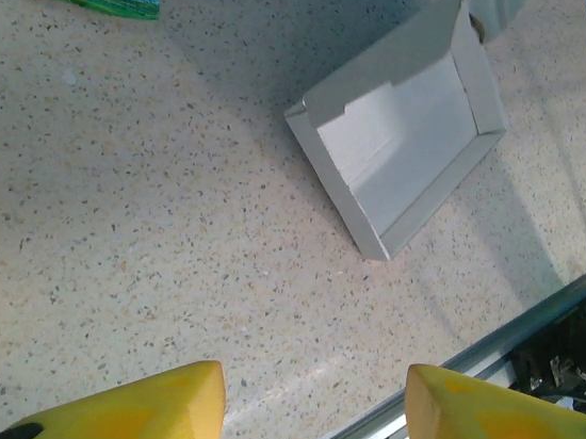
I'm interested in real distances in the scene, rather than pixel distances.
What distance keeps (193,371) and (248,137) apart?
0.24 meters

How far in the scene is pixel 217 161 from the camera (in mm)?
293

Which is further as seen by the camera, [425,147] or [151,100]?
[425,147]

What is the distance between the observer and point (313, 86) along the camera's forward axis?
336 millimetres

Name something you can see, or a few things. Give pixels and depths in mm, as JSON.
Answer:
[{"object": "box", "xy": [405, 148], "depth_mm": 371}]

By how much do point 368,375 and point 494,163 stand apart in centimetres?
25.7

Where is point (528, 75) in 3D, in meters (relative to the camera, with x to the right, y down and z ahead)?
(0.273, -0.167, 0.471)

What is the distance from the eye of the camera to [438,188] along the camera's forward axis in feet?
1.25

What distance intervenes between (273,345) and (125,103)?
18.9cm

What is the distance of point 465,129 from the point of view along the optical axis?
1.345ft

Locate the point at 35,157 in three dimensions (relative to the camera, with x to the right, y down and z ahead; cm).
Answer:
(-14.9, -3.6, 24.5)

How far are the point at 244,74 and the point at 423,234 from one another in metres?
0.20

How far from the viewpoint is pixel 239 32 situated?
314 millimetres

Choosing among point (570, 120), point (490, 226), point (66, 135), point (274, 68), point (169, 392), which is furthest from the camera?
point (570, 120)

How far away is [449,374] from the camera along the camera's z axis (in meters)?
0.08

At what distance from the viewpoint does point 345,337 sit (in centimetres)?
31.8

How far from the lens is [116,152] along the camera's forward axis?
0.26 metres

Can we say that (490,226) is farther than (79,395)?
Yes
